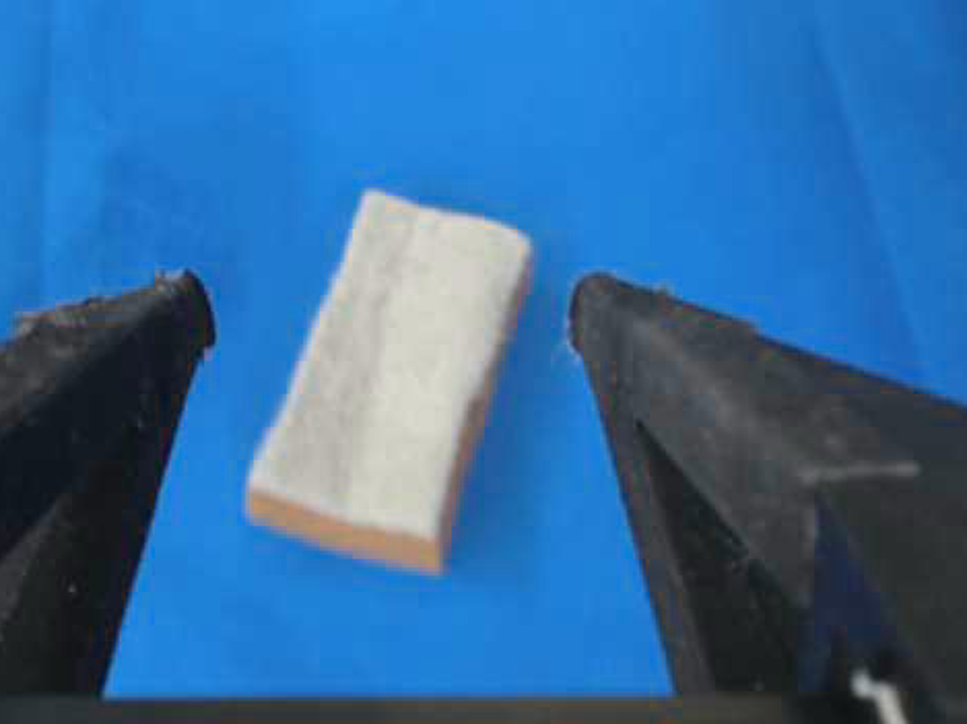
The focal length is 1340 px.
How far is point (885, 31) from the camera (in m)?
0.492
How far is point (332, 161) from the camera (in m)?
0.466
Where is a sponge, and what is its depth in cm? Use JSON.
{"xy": [394, 376], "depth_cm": 39.5}
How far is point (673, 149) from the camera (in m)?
0.466
